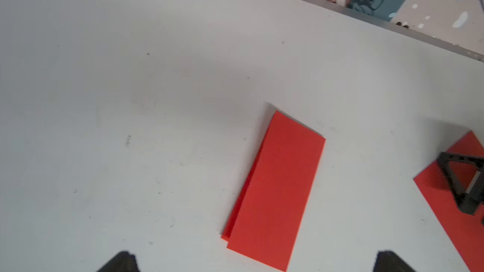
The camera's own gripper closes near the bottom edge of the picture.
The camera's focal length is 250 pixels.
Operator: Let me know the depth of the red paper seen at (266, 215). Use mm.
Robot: 261
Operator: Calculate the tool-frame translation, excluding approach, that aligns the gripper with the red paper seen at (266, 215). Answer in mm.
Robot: right 9, then down 113
